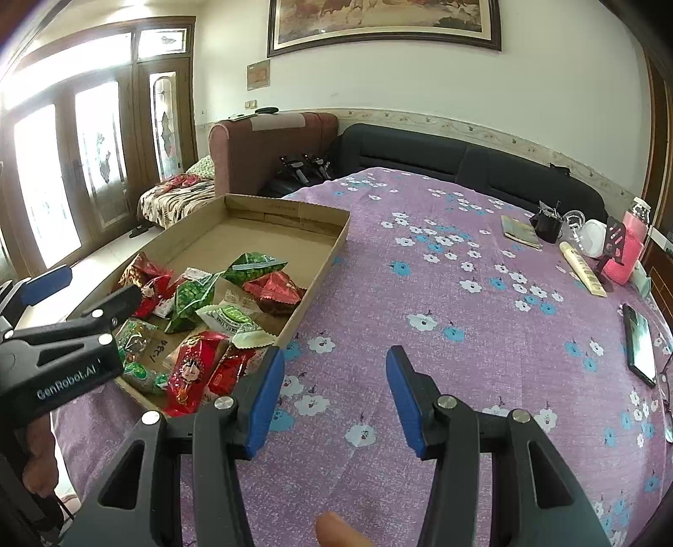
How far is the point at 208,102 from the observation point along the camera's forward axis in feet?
7.562

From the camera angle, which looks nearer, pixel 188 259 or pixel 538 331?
pixel 538 331

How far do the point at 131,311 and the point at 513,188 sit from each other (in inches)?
62.69

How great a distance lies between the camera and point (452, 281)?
281 mm

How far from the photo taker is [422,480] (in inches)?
4.41

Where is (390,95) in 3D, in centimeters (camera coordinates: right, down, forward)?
(37.3, -124.6, 146.6)

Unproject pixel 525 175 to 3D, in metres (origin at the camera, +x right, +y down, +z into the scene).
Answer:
(1.058, -0.563, 1.095)

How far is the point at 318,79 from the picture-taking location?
1643 millimetres

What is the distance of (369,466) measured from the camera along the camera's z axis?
122mm

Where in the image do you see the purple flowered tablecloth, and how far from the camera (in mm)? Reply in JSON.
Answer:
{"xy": [442, 294], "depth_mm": 261}

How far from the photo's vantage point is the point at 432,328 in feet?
0.724

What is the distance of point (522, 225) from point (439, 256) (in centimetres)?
29.3

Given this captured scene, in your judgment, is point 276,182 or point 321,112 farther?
point 321,112

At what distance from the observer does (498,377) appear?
0.173 m

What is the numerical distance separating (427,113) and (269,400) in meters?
1.842

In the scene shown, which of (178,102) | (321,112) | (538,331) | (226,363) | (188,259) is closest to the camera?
(226,363)

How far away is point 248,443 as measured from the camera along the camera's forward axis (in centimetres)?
6.0

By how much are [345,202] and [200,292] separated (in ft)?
1.084
